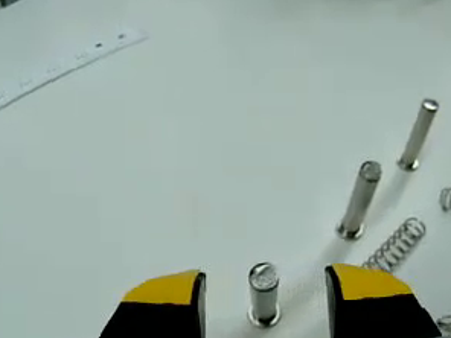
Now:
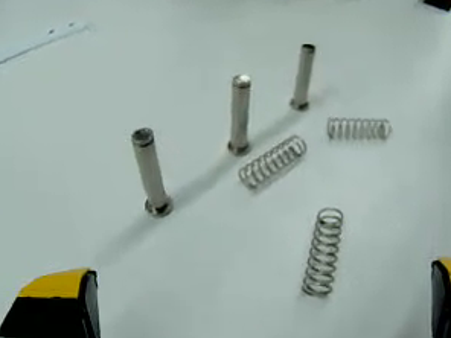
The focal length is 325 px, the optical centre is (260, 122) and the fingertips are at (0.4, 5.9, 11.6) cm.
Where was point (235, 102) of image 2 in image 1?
[358, 191]
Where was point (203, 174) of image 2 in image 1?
[310, 269]
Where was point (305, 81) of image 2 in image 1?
[419, 142]
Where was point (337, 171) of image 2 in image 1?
out of view
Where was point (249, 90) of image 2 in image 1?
[376, 183]
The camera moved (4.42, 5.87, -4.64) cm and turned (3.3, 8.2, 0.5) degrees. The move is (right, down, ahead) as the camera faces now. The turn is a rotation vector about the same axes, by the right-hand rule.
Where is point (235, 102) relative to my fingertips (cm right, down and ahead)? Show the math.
In image 1: (358, 191)
Lens distortion: small
Corrected for the turn = (358, 191) rotated by (-3.3, -8.2, -0.5) degrees = (311, 208)
Parallax in y = 208 − 102 = 106 px
Pixels from centre = 208 − 122 = 86 px
Depth = (focal length × move down − pixels from centre × move ahead) / parallax = (325 × 5.87 − 86 × (-4.64)) / 106 = (1907.75 − (-399.04)) / 106 = 2306.79 / 106 = 21.8 cm
Right of the camera = (x − centre x) × depth / focal length = (235 − 260) × 21.8 / 325 = -1.7 cm
Down from the camera = (y − centre y) × depth / focal length = (102 − 122) × 21.8 / 325 = -1.3 cm
Offset = (right, down, depth) − fingertips = (-1.7, -1.3, 21.8) − (0.4, 5.9, 11.6) = (-2.1, -7.2, 10.2) cm
Between the fingers? no
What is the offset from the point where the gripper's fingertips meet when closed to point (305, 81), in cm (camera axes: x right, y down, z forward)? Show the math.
In image 1: (419, 142)
Lens distortion: large, but it has little effect on this depth
Corrected for the turn = (419, 142) rotated by (-3.3, -8.2, -0.5) degrees = (366, 158)
Parallax in y = 158 − 81 = 77 px
Pixels from centre = 158 − 122 = 36 px
Depth = (focal length × move down − pixels from centre × move ahead) / parallax = (325 × 5.87 − 36 × (-4.64)) / 77 = (1907.75 − (-167.04)) / 77 = 2074.79 / 77 = 26.9 cm
Right of the camera = (x − centre x) × depth / focal length = (305 − 260) × 26.9 / 325 = 3.7 cm
Down from the camera = (y − centre y) × depth / focal length = (81 − 122) × 26.9 / 325 = -3.4 cm
Offset = (right, down, depth) − fingertips = (3.7, -3.4, 26.9) − (0.4, 5.9, 11.6) = (3.3, -9.3, 15.3) cm
Between the fingers? no
